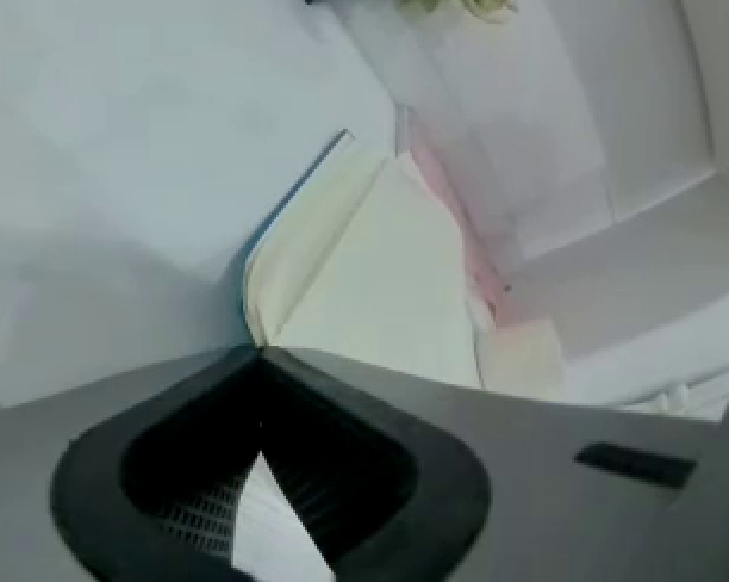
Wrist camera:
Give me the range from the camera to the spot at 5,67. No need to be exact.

5 cm

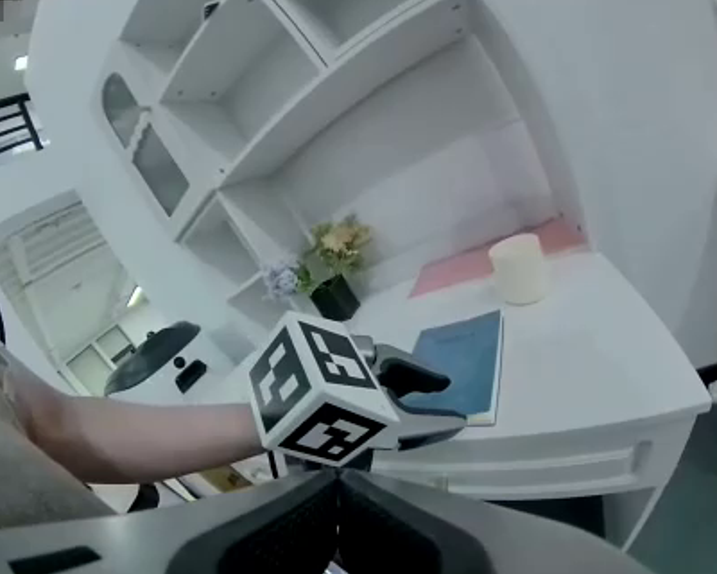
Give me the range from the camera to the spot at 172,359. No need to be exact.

95 cm

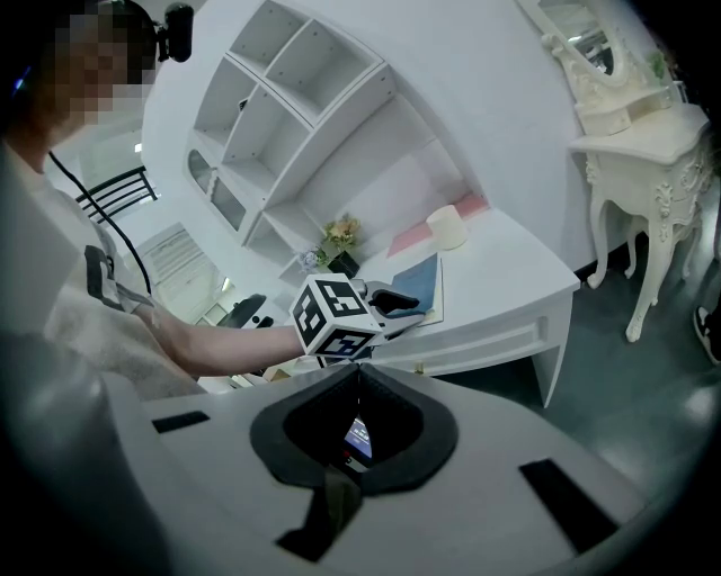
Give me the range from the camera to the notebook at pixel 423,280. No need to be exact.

37 cm

